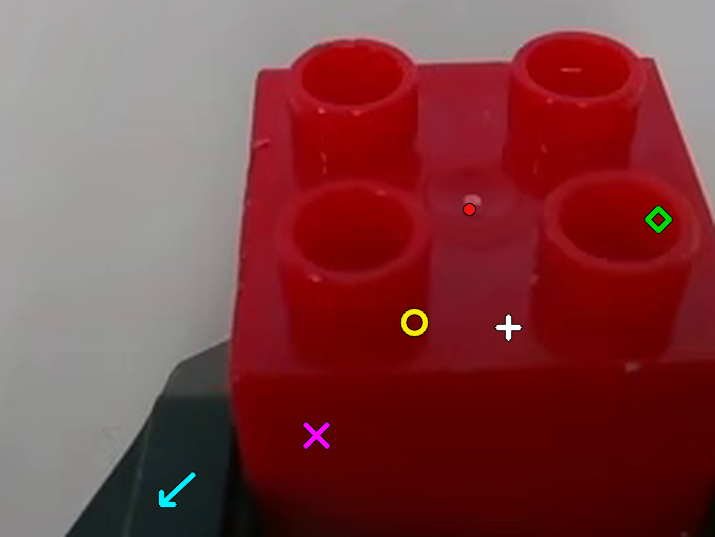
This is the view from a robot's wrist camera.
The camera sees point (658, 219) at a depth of 0.064 meters.
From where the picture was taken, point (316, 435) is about 0.063 meters away.
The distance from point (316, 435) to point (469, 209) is 0.020 meters.
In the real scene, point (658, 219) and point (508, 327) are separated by 0.012 meters, point to point.
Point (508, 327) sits 0.063 meters from the camera.
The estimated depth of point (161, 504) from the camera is 0.063 meters.
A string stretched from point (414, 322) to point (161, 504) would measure 0.019 meters.
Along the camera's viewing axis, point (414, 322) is 0.061 meters out.
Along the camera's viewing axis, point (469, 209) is 0.073 meters out.
